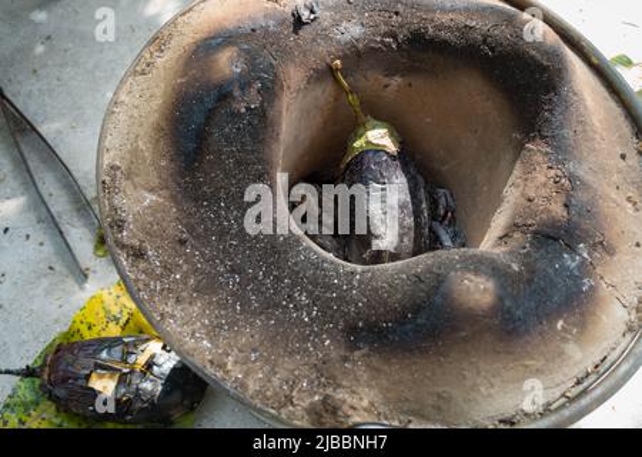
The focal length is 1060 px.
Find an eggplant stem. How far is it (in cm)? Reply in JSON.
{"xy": [348, 92], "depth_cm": 86.1}
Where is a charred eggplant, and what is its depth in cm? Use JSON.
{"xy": [407, 196], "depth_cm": 88.4}
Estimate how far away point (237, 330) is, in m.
0.746
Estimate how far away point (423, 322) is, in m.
0.727
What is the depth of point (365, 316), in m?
0.733
